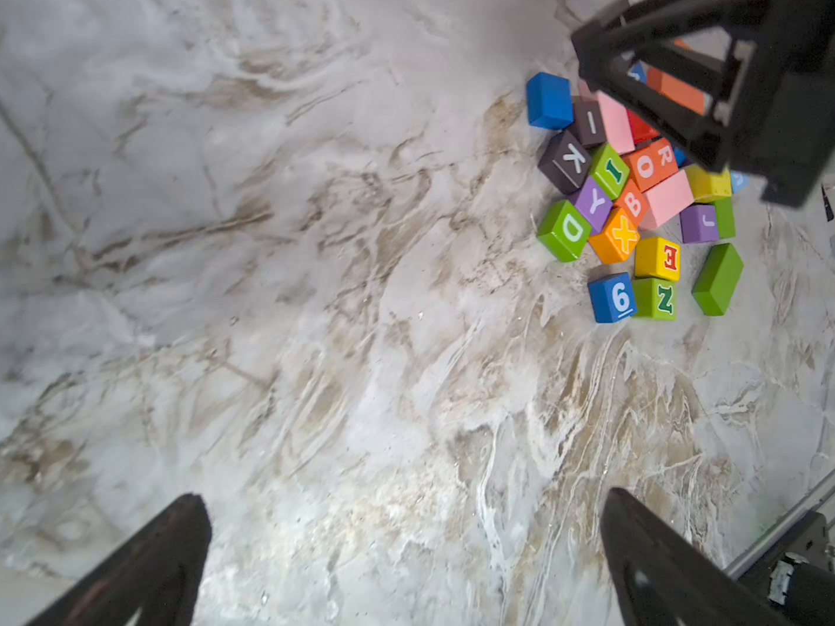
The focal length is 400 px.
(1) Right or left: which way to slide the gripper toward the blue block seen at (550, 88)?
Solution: Looks like right.
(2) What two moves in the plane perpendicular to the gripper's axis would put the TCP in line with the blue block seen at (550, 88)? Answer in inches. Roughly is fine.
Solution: Move the gripper 4 inches right and 3 inches up.
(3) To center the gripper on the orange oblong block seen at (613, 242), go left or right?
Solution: Pretty sure it's right.
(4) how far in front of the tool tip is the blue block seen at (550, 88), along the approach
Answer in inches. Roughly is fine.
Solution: I'd say 9 inches.
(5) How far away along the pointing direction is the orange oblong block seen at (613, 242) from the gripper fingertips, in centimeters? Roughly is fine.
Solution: Something like 21 centimeters.
